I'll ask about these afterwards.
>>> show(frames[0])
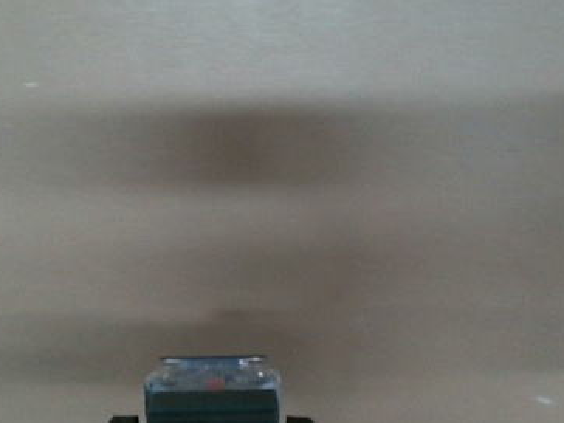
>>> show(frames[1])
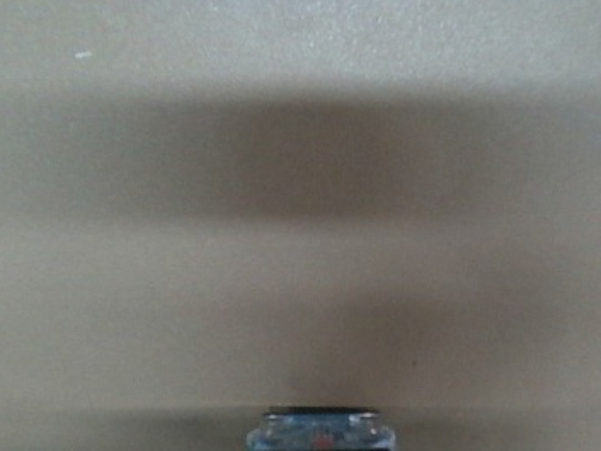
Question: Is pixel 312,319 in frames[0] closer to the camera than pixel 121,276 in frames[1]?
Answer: No

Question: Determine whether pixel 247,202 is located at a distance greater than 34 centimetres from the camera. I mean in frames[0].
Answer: No

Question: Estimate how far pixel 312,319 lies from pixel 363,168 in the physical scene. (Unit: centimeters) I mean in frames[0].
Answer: ~6.3 centimetres

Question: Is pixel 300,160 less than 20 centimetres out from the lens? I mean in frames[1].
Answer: Yes

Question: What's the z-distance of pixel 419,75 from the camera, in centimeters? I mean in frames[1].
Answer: ~15.8 centimetres

